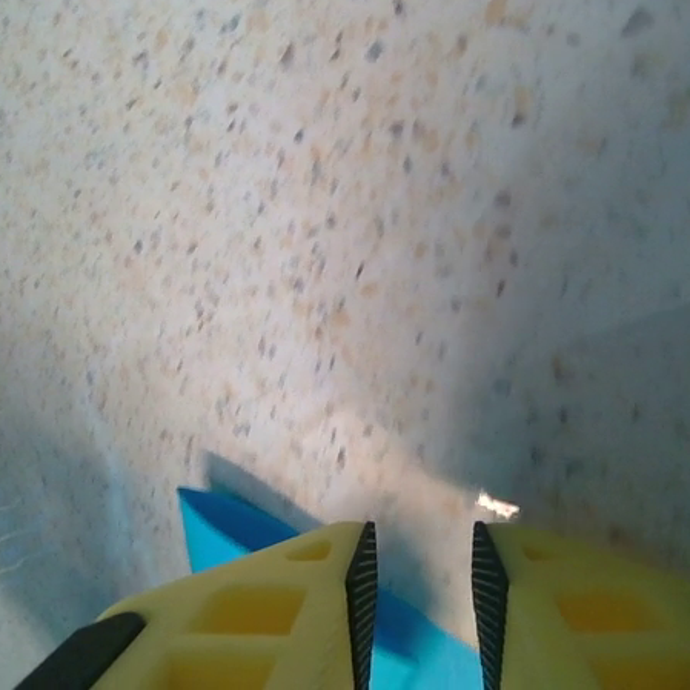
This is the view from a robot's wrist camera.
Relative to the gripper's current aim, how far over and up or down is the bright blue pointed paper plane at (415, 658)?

Left: 0.1 in, then down: 1.4 in.

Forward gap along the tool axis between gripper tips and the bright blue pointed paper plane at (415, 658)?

0.3 in.

